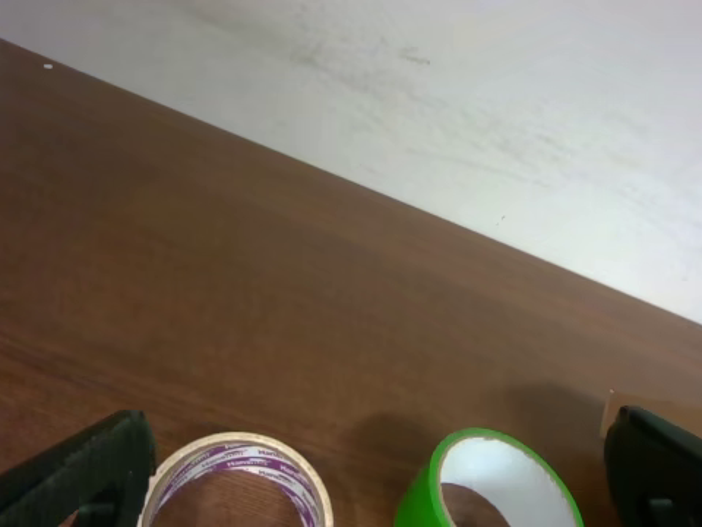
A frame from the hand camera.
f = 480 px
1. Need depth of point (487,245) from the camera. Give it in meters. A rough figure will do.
It's about 0.61 meters away.
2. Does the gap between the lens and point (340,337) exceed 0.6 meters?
no
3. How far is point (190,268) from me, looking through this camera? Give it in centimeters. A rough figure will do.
The camera is 39 centimeters from point (190,268).
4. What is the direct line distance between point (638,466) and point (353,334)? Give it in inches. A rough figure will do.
They're about 12 inches apart.
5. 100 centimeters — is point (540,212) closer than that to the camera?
yes
